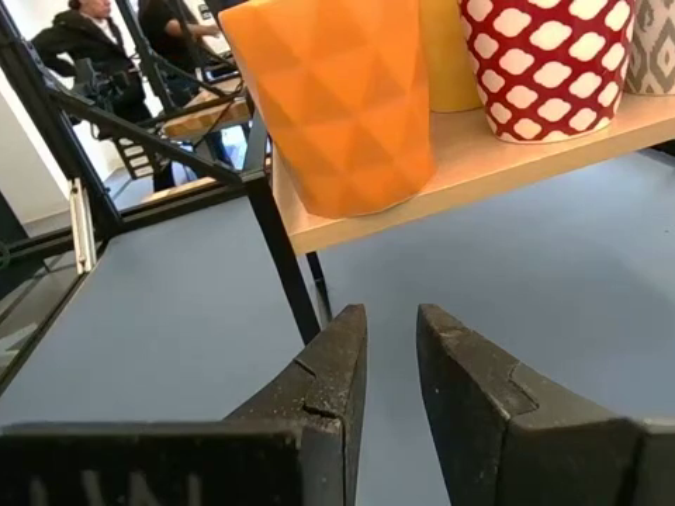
How far apart are point [312, 249] and the yellow-orange mug at [445, 58] in real space, point to point, in centimeters?
Close to 16.5 centimetres.

Along the optical axis, what's the offset from the long light-wood rectangular board at [501, 174] to the yellow-orange mug at [445, 58], in centimeters?
Looks like 7.6 centimetres.

Depth estimate for point [629, 331], please. I need it in centimeters.
Close to 28.1 centimetres.

Who's farther from the camera here, point [554, 329] or point [312, 249]?
Point [554, 329] is further.

Can you measure the long light-wood rectangular board at [501, 174] to point [362, 75], in centimeters?
Around 8.1 centimetres, point to point.

Give me the direct distance from point [629, 331] to point [554, 329]. I need it in centimeters.
Around 4.4 centimetres, point to point.

